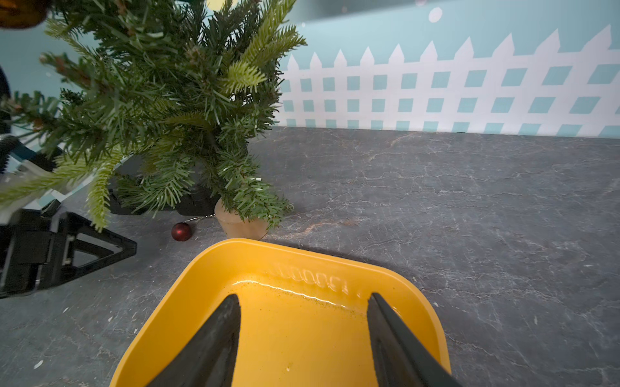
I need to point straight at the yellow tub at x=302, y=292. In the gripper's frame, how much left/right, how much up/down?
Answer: left: 0.5 cm / down: 13.4 cm
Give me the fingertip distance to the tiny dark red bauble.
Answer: 32.0 cm
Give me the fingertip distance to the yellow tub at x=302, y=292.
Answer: 17.9 cm
